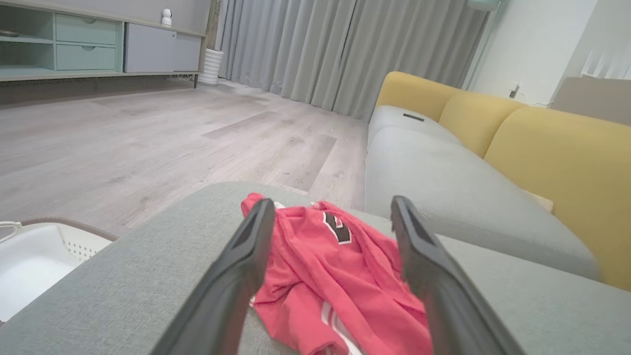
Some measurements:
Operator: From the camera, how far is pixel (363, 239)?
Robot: 338 millimetres
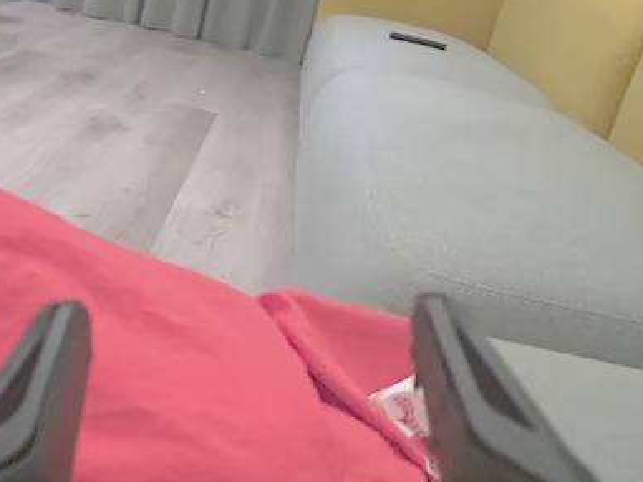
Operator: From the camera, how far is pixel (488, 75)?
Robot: 1966 millimetres
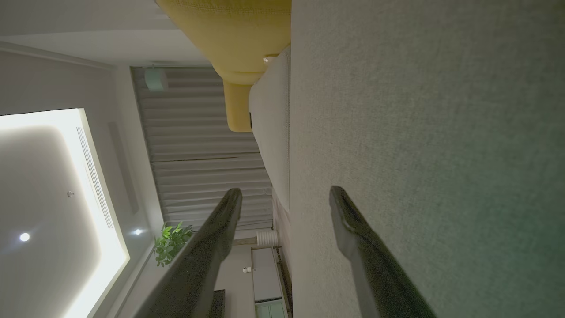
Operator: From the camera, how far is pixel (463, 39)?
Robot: 90 millimetres
